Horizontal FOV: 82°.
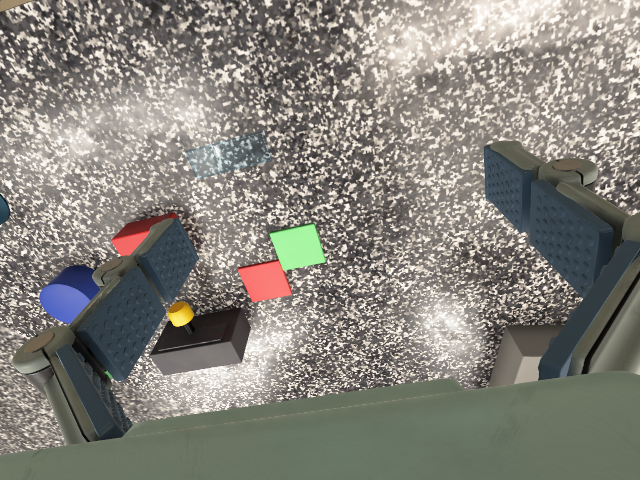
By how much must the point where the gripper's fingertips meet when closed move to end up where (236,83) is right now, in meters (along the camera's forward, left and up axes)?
(0.281, 0.106, 0.176)

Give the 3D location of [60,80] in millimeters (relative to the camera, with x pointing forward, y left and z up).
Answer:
(454, 319, 196)

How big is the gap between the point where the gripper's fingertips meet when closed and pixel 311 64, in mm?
330

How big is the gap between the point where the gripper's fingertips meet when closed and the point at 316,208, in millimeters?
366

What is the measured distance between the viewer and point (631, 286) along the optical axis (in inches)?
2.89

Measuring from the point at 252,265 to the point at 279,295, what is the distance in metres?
0.070

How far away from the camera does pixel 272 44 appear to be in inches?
16.84

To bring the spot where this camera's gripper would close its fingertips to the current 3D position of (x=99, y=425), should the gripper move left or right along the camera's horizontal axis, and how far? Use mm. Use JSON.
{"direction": "left", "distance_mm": 50}

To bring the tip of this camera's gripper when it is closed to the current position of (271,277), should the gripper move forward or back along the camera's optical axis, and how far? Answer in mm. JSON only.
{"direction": "forward", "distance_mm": 421}

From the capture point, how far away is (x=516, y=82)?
0.442 metres

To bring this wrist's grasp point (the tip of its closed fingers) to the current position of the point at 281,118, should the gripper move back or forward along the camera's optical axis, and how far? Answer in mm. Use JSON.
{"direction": "forward", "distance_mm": 301}

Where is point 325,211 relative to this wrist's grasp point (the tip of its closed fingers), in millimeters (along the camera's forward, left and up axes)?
(367, -4, 26)

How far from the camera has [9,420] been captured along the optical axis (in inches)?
32.45

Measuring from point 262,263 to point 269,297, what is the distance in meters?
0.067

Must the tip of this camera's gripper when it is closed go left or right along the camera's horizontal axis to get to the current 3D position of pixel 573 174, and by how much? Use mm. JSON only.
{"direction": "right", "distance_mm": 74}

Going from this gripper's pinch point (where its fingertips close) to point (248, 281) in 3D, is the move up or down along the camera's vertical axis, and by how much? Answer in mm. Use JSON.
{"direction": "down", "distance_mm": 82}

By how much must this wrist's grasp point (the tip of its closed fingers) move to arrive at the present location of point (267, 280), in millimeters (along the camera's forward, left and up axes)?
(424, 88, -80)

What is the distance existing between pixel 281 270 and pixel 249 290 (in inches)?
2.70

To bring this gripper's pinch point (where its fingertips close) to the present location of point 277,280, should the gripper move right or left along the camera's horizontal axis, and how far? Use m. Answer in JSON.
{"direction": "left", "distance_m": 0.072}

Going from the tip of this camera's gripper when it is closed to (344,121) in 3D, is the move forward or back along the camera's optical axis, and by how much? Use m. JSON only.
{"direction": "forward", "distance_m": 0.301}
